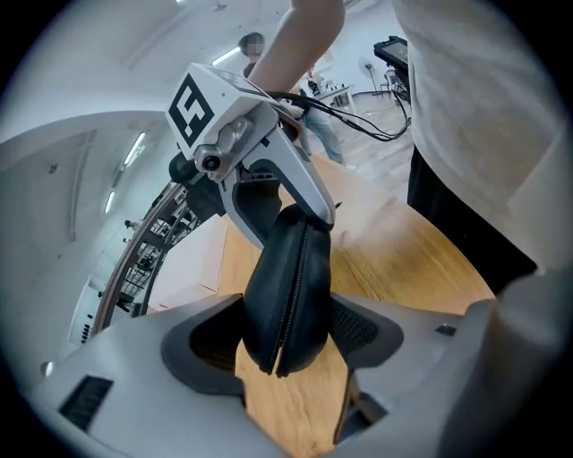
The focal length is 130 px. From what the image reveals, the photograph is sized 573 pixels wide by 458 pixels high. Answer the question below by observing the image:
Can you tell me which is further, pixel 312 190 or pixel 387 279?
pixel 387 279

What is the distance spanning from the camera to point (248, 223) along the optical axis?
146mm

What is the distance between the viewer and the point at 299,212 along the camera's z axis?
0.411 ft

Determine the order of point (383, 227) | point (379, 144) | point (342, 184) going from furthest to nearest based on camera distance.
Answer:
point (379, 144) > point (342, 184) > point (383, 227)

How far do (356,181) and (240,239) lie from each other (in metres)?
0.320

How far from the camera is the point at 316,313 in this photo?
0.087m

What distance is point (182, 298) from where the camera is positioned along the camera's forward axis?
0.875 feet

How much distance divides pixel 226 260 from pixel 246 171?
0.262m

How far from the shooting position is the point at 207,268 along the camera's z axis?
27.7cm

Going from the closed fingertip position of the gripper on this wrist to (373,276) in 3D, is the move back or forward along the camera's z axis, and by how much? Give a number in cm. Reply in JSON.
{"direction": "forward", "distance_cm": 4.3}

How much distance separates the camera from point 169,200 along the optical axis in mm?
1036

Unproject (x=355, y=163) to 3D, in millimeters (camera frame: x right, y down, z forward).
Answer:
(924, -855, 1545)

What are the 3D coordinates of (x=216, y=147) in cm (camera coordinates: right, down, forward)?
(-6.3, -7.4, 10.5)

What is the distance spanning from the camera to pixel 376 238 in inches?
7.15

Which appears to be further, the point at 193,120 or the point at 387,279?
the point at 387,279

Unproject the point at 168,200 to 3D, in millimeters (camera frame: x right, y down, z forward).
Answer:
(-1080, -260, 1019)

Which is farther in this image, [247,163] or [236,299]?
[247,163]

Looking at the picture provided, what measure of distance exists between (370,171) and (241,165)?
171.4 cm

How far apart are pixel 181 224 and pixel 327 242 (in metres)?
2.849

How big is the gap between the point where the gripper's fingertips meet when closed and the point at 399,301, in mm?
131

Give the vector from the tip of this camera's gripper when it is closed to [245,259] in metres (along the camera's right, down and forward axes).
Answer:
(-0.095, 0.017, 0.182)

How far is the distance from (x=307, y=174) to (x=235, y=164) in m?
0.072

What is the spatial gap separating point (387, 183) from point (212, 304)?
1.603 m

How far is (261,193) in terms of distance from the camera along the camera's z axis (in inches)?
6.47

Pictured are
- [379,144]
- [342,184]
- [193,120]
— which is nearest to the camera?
[193,120]

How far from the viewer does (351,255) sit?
0.187 meters

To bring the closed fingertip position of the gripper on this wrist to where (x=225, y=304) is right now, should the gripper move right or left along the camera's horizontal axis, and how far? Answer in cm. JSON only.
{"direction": "left", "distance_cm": 5.0}
